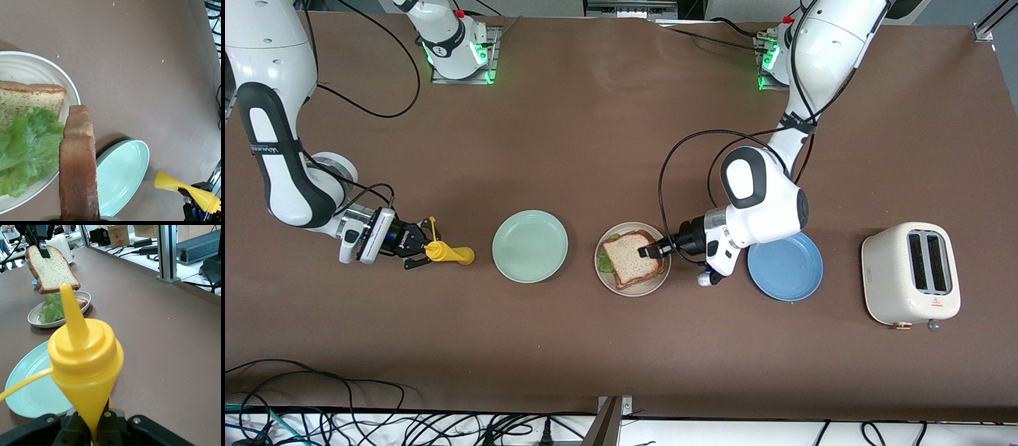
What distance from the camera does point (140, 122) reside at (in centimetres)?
48.0

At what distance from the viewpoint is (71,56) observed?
29.1cm

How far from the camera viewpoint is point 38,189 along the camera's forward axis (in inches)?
12.11

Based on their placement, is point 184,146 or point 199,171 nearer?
point 184,146

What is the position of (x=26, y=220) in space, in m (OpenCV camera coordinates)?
(-0.132, 0.172, 0.347)

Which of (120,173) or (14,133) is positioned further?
(120,173)

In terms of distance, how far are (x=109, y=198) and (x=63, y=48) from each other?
0.359m

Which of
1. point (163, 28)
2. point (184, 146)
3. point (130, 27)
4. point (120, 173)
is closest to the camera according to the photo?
point (130, 27)

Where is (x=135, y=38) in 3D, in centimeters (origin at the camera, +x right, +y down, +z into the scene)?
(3.8, -11.2, 36.5)

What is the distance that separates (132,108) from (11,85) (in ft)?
0.834

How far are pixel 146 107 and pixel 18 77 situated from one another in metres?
0.292

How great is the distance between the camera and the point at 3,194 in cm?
25.4

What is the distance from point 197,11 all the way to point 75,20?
0.298m

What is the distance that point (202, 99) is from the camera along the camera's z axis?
68.3 cm

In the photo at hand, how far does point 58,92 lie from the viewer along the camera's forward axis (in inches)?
10.55

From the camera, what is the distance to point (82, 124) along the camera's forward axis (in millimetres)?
150

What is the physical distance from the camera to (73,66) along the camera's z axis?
0.300m

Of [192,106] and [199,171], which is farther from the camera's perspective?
[199,171]

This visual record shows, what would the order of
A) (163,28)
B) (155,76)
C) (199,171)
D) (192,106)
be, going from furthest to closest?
(199,171) > (192,106) > (155,76) > (163,28)

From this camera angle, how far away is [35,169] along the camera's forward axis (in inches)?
10.23

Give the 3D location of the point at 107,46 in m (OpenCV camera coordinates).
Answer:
(-0.005, -0.090, 0.329)

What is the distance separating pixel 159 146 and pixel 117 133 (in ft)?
0.684

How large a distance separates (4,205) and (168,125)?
1.389 ft
